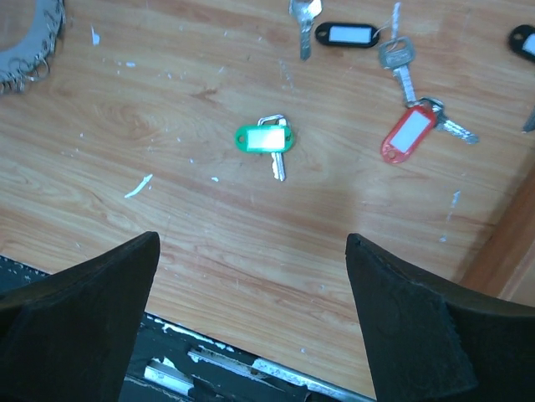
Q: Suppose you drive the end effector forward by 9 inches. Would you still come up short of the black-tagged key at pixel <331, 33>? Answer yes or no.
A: no
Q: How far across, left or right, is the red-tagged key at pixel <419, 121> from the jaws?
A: right by 12.2 centimetres
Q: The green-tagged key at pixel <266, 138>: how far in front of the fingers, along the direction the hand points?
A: 12.4 centimetres
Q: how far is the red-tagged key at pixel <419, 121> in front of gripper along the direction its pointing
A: 12.1 centimetres
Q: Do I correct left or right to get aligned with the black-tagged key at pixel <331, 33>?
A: right
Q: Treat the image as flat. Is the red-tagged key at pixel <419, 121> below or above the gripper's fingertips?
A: above
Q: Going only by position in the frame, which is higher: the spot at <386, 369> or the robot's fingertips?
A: the robot's fingertips
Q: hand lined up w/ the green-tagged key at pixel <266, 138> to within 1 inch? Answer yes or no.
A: no
